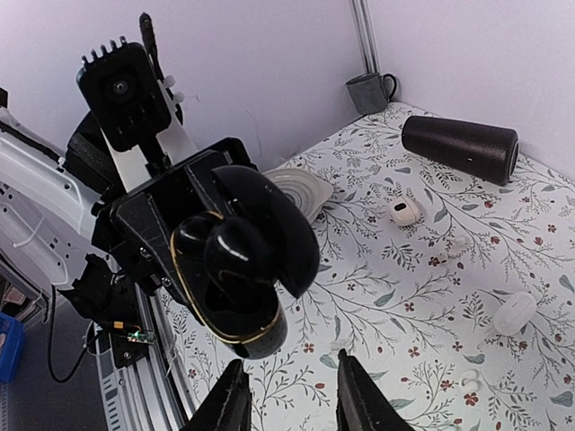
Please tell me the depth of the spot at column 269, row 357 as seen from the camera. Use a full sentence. The camera's distance to the spot at column 269, row 357 comes out to 14.6 inches.
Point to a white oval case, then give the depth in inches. column 406, row 212, 17.5 inches
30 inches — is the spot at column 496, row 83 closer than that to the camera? Yep
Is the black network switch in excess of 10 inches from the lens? The camera can't see the black network switch from here.
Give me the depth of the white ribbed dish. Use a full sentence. From where the picture was taken, the white ribbed dish is about 22.4 inches away.
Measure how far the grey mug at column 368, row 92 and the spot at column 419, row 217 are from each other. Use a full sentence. The real-world distance between the grey mug at column 368, row 92 and the spot at column 419, row 217 is approximately 15.3 inches.
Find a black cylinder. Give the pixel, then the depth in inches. column 458, row 145, 17.7 inches
